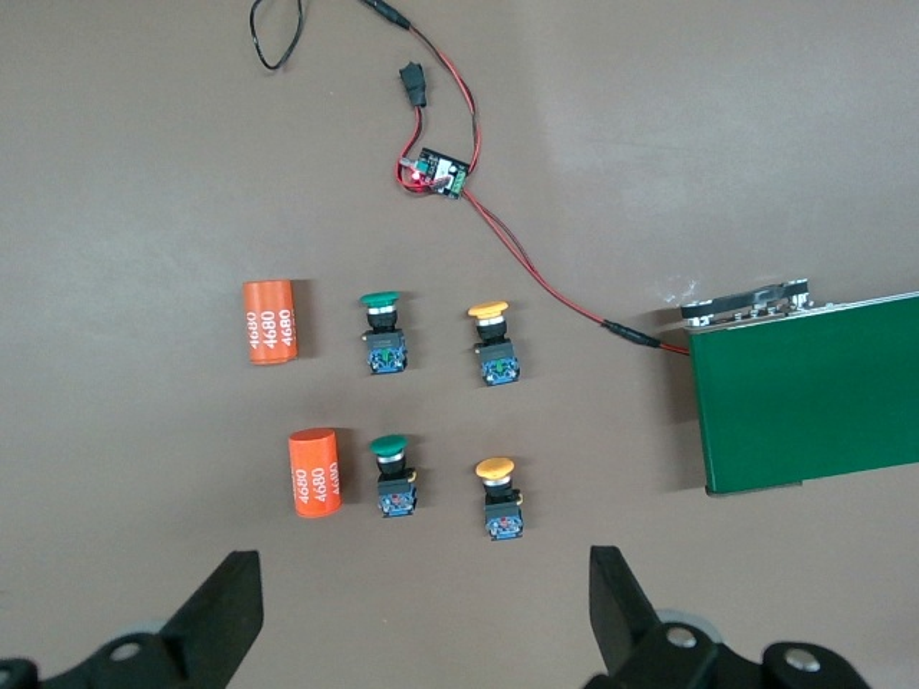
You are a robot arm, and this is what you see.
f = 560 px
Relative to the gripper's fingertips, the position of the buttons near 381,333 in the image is higher.
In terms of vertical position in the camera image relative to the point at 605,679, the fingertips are further up.
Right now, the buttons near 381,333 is 39.6 centimeters from the gripper tips.
